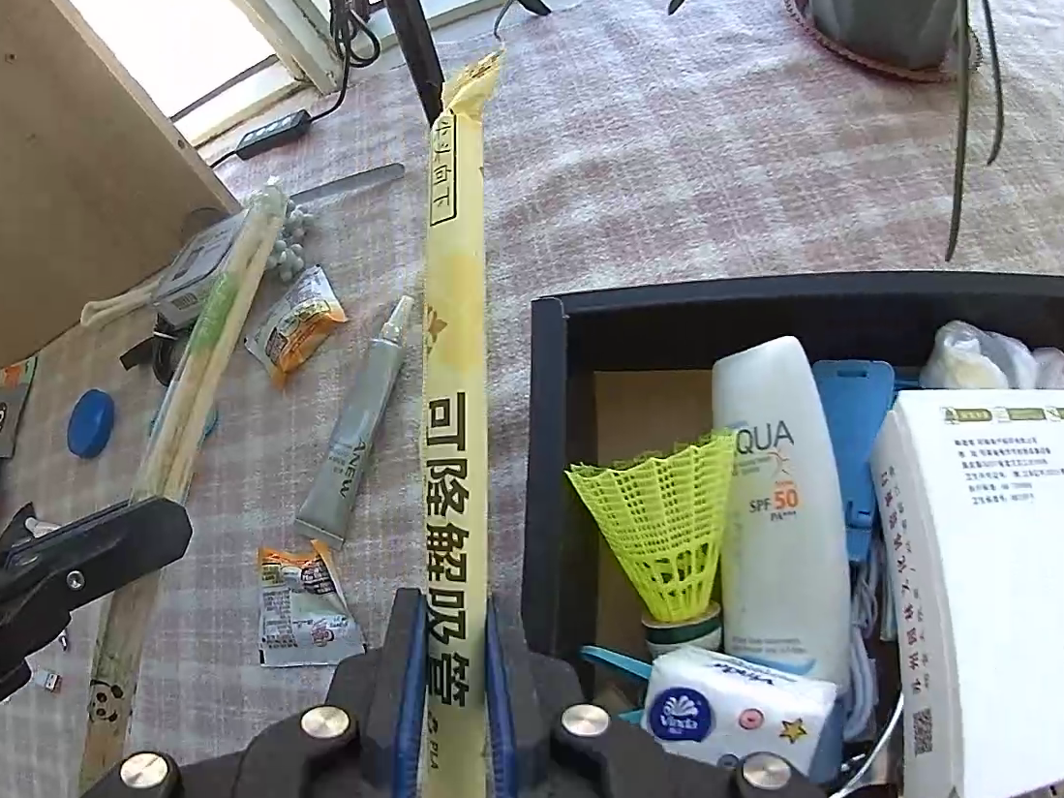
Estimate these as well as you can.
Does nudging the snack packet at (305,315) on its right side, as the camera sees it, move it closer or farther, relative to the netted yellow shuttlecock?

farther

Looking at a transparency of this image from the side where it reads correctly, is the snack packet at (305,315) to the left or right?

left

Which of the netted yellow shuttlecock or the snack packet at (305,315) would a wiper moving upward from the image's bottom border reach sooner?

the netted yellow shuttlecock

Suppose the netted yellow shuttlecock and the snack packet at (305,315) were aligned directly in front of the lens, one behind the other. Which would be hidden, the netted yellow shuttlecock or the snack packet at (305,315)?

the snack packet

